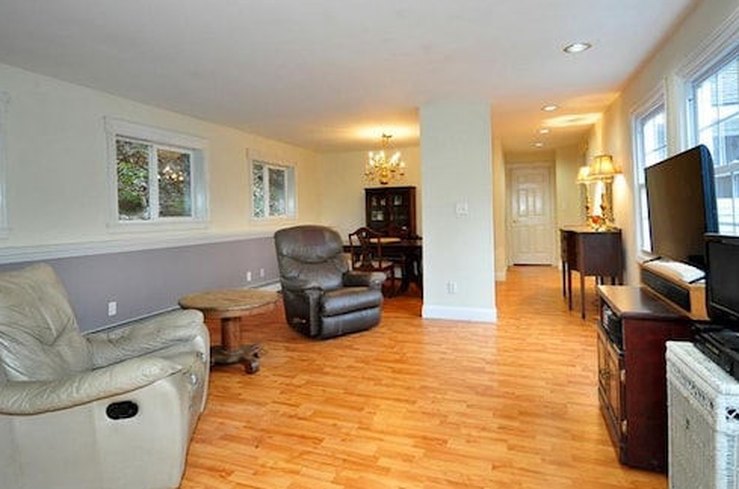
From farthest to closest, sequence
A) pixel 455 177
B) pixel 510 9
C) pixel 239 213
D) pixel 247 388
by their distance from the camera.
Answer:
pixel 239 213, pixel 455 177, pixel 247 388, pixel 510 9

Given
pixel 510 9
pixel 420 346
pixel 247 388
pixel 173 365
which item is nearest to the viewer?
pixel 173 365

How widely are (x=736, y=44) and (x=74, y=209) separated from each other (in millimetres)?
4822

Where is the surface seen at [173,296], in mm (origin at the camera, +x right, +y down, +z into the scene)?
(-2225, 575, 4695)

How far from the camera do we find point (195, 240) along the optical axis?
16.4ft

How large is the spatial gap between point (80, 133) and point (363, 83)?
261cm

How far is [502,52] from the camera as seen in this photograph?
299cm

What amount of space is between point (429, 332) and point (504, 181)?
16.2 ft

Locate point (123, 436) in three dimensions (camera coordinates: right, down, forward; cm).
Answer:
(-99, 76, 170)

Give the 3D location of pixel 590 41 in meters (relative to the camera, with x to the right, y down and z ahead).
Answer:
(1.54, -1.43, 2.85)

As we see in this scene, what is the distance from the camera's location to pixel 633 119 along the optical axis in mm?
3825

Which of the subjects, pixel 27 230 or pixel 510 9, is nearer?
pixel 510 9

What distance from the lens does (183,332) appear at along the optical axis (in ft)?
7.81

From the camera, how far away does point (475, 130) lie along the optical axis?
440 cm

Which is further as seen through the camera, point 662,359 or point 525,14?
point 525,14

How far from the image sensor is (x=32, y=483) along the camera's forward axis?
170 cm

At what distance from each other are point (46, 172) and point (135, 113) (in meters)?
1.14

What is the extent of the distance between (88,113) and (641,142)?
513cm

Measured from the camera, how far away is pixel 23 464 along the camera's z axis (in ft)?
5.51

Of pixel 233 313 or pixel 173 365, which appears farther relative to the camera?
pixel 233 313

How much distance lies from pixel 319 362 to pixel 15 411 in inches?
82.3

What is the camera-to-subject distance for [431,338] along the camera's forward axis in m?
4.00

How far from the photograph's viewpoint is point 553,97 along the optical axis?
4265mm
